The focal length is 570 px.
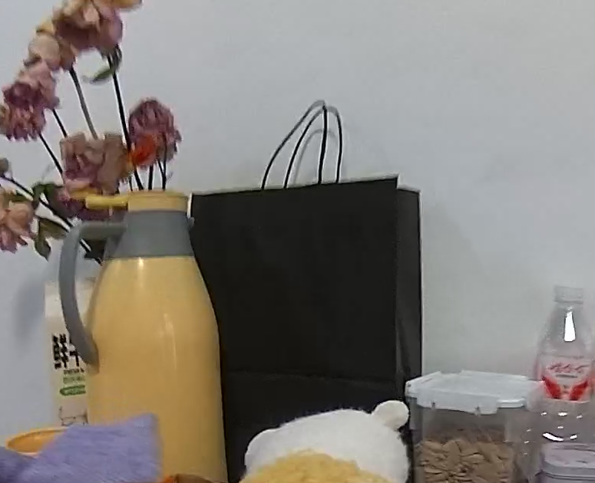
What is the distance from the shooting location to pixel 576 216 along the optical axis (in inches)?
22.71

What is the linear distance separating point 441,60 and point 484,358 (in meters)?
0.357

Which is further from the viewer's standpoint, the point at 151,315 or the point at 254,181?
the point at 254,181

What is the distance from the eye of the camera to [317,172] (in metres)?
0.701

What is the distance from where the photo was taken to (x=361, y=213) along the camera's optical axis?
1.822 ft

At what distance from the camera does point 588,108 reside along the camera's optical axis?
0.578m

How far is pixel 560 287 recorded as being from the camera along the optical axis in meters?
0.553

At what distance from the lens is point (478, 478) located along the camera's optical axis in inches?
18.44

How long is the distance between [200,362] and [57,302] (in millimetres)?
232

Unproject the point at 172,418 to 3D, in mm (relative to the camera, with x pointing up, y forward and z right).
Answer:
(-155, 494, -117)

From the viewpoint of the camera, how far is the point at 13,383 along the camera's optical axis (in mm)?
919

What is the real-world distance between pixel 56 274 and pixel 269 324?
1.504ft

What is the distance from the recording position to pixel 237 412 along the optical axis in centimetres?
60.5

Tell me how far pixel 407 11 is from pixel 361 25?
59mm

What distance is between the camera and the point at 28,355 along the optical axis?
2.958 ft

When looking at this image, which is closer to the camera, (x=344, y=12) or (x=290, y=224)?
(x=290, y=224)

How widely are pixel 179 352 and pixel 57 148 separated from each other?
55.7cm

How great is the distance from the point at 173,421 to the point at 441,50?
0.508 metres

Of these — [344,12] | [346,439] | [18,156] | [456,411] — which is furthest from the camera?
[18,156]

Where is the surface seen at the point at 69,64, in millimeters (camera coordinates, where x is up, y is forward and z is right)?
(227, 634, -275)

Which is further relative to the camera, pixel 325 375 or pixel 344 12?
pixel 344 12

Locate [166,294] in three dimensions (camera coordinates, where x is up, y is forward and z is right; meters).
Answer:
(-0.044, 0.514, -0.119)

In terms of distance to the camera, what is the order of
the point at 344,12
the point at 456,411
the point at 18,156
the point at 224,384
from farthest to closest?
1. the point at 18,156
2. the point at 344,12
3. the point at 224,384
4. the point at 456,411
